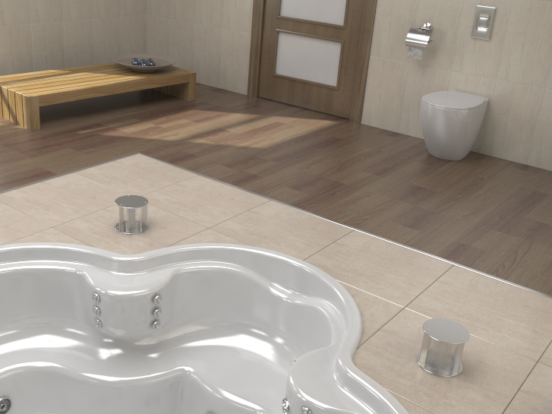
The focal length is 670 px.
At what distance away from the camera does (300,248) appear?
9.91 feet

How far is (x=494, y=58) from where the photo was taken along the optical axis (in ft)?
14.2

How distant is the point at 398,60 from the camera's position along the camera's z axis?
15.5 feet

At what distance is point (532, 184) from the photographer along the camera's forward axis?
4067 millimetres

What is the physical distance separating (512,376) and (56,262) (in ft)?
5.97

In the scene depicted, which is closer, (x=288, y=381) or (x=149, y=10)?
(x=288, y=381)

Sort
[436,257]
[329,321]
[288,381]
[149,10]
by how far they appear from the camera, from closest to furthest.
[288,381] < [329,321] < [436,257] < [149,10]

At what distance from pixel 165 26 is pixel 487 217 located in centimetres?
355

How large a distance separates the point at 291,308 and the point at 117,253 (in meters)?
0.77

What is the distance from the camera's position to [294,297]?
286cm

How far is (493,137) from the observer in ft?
14.7

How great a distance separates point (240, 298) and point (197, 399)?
0.46 metres

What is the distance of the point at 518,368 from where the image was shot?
231cm

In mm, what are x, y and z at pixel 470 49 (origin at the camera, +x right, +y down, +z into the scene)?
(1255, -1017, 4408)

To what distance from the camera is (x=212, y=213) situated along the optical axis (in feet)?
10.8

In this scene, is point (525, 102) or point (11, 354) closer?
point (11, 354)

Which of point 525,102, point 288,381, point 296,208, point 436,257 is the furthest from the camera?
point 525,102

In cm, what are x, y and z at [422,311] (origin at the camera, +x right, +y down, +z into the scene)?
(56, 40, 260)

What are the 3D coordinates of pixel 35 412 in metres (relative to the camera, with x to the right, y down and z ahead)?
(-1.00, 0.86, 2.76)

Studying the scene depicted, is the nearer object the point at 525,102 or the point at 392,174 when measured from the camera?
the point at 392,174

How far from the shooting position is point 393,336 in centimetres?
242

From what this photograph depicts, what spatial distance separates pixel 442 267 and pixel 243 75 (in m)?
3.08

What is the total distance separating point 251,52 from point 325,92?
28.7 inches
